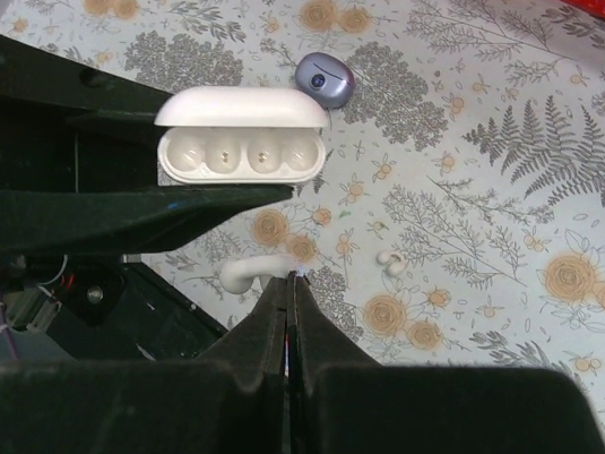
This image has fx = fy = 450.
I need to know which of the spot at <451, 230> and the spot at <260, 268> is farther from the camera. The spot at <451, 230>.
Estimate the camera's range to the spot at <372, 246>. About 44.7 centimeters.
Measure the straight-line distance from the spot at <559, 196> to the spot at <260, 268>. About 37.6 centimeters.
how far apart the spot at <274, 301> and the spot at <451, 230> About 35.2 centimeters.
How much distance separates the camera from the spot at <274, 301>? About 11.7 centimeters.
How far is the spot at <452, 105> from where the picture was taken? About 44.5 centimeters.
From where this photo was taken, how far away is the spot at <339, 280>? About 45.0 centimeters.
